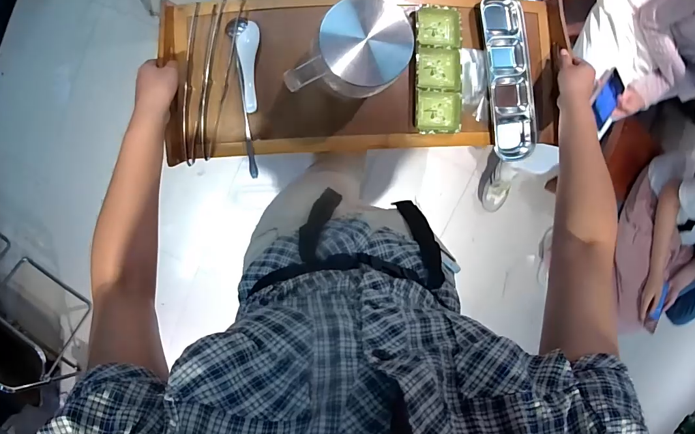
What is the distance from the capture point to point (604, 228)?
388 millimetres

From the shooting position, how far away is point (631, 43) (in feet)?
2.623

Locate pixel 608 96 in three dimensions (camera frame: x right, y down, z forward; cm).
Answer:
(64.0, -26.6, 78.8)

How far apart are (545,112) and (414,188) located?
0.869m

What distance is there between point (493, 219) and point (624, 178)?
63.5 centimetres

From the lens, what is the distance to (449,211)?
5.045ft

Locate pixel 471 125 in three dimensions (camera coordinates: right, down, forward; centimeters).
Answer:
(20.2, -14.3, 61.2)

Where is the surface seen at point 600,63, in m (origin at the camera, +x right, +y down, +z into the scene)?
(0.654, -0.363, 0.815)

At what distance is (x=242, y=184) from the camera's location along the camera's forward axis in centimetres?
150.7

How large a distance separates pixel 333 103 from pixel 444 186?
0.984 metres

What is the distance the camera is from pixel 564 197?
436 millimetres

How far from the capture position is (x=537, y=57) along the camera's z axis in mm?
599

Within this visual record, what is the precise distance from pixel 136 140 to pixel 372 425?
38.6 centimetres

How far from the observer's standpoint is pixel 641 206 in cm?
98.0

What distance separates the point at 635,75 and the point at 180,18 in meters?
1.135

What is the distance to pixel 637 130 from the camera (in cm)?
96.6

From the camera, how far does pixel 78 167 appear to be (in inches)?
58.54
